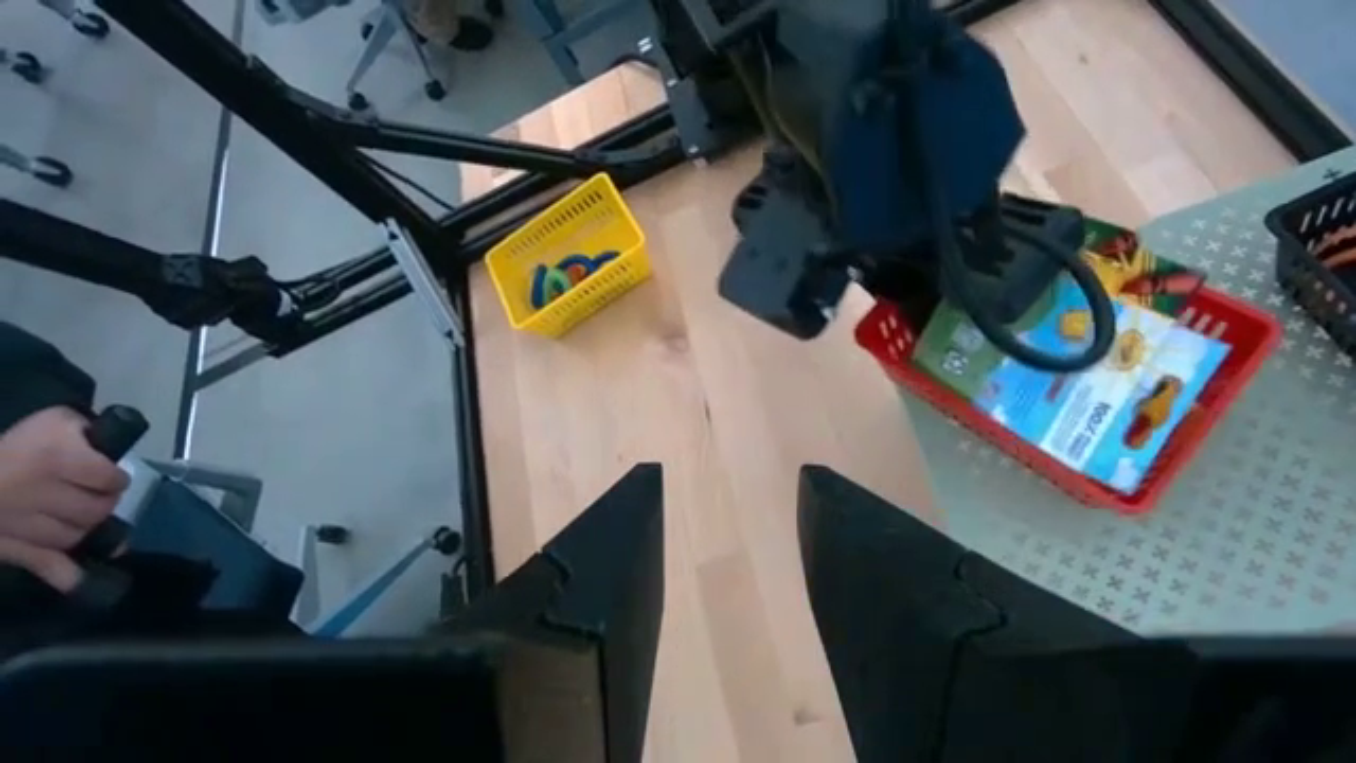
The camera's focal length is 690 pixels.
Of the two, the yellow basket at [585, 223] and the red basket at [1251, 329], which one is farther back?
Answer:
the yellow basket
Does the yellow basket at [585, 223] surpass 200 millimeters in width?
Answer:
no
How much distance lies between the yellow basket at [585, 223] and the red basket at [1251, 329], point to point?
Answer:
571 millimeters
